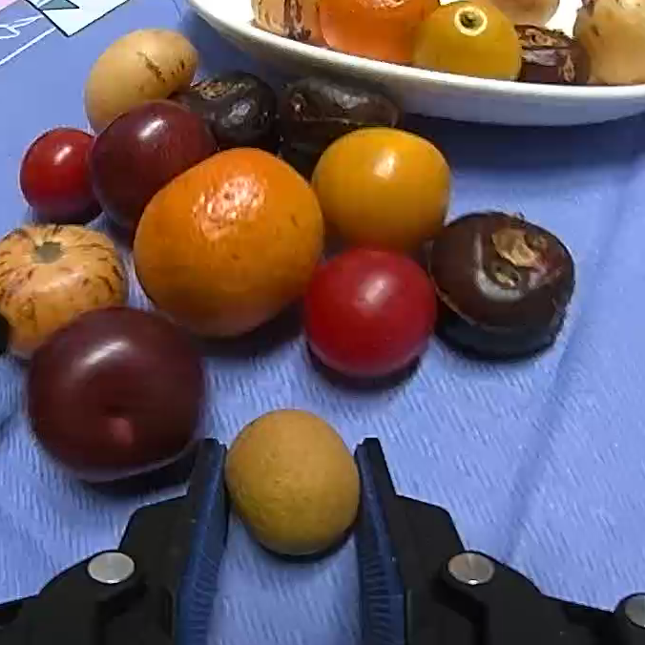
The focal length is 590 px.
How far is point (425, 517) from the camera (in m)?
0.091
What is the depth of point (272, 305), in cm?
13.1
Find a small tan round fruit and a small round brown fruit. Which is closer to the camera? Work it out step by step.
Small tan round fruit: at (294, 479), depth ≈ 10.4 cm
Small round brown fruit: at (500, 273), depth ≈ 13.4 cm
Depths: 10.4 < 13.4
Answer: small tan round fruit
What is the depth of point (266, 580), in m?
0.114
